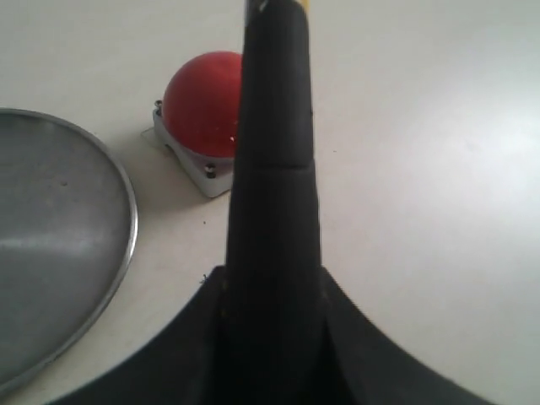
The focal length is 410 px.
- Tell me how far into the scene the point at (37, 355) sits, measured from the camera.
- About 230 millimeters.
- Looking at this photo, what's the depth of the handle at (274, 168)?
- About 86 millimeters.
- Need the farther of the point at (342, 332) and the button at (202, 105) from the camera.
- The button at (202, 105).
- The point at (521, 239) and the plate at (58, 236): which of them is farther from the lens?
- The point at (521, 239).
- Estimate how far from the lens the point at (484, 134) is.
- About 392 millimeters.
